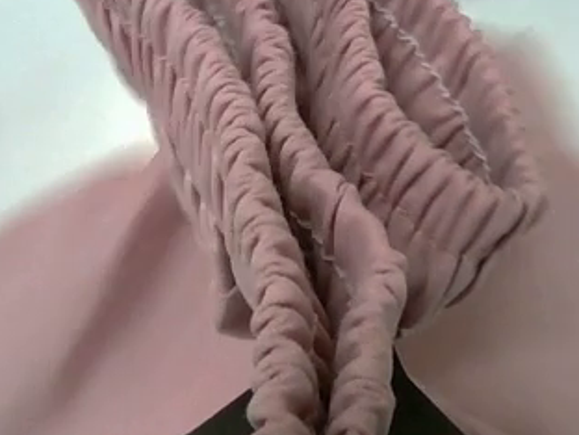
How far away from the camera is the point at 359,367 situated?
0.099m

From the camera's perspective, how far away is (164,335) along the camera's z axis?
325mm

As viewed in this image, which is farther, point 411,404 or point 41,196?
point 41,196

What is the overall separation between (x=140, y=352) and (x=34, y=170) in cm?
9.6

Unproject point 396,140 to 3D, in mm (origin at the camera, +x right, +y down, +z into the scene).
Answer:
(19, -14, 128)

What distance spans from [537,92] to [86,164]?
202 mm

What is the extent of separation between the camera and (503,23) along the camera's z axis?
0.311m

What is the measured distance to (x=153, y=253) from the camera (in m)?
0.327

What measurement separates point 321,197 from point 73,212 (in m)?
0.242

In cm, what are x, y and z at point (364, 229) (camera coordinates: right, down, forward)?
(1.2, 0.2, 11.0)

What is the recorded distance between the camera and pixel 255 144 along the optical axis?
0.393 feet

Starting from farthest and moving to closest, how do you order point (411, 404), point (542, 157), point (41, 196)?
point (41, 196) > point (542, 157) > point (411, 404)

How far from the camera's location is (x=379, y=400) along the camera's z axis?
0.310 feet

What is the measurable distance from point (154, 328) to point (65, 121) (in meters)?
0.101

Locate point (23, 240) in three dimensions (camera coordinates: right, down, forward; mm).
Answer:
(-117, 11, 339)

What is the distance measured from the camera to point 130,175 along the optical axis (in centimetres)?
33.2

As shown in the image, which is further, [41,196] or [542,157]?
[41,196]

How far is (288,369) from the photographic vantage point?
100mm

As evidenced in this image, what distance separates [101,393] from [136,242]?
0.067m

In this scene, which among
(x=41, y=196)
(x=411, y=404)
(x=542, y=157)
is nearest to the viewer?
(x=411, y=404)

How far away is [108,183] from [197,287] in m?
0.061

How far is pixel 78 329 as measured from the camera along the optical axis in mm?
325
